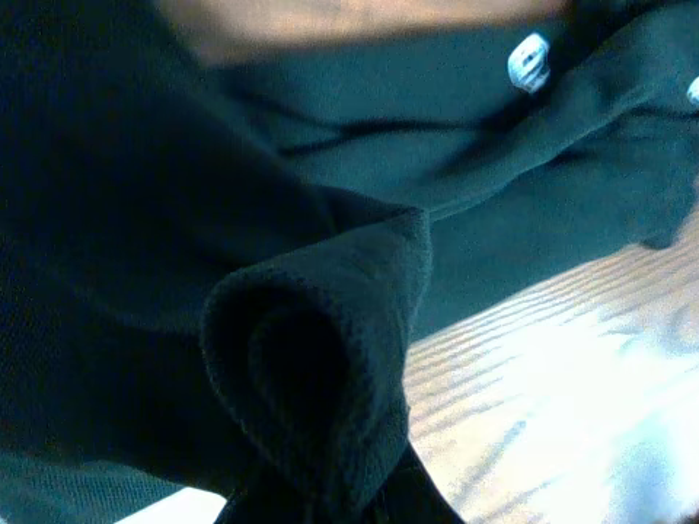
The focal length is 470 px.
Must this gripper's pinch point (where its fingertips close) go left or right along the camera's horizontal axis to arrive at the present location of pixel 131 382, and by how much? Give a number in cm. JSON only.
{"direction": "left", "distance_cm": 5.9}

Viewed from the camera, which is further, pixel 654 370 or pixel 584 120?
pixel 654 370

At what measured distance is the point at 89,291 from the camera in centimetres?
12.6

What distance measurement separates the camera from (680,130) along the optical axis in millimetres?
230

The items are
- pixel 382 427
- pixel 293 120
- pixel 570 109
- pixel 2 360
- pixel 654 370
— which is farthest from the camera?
pixel 654 370

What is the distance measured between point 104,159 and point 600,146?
0.211m

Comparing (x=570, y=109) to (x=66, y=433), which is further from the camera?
(x=570, y=109)

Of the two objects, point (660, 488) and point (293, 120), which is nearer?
point (293, 120)

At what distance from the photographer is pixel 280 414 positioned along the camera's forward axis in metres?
0.073

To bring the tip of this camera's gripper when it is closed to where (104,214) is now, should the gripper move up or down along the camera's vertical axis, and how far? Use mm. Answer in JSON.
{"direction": "up", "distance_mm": 47}

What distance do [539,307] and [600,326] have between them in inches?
2.60

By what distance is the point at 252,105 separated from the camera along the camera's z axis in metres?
0.159

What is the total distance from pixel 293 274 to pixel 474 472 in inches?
8.60

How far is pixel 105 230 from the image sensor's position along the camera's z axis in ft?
0.420

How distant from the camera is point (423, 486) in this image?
61 millimetres

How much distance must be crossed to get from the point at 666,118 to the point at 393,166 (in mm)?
147

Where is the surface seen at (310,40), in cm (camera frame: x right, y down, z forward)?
(-1.4, -8.3, 17.6)

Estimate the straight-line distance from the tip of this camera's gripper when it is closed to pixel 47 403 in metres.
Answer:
0.081

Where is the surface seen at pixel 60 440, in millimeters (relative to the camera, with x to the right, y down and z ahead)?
(-76, 47, 122)

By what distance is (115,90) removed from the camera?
0.412 feet

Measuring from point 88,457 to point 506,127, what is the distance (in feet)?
0.645

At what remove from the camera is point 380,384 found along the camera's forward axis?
0.240ft

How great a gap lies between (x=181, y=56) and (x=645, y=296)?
32.8 cm

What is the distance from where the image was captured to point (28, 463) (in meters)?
0.124

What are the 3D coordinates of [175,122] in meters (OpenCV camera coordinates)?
(-0.049, -0.039, 0.131)

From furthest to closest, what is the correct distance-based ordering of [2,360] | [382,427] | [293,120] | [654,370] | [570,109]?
1. [654,370]
2. [570,109]
3. [293,120]
4. [2,360]
5. [382,427]

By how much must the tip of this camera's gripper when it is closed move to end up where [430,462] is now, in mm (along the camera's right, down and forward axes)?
(42, 64, 136)
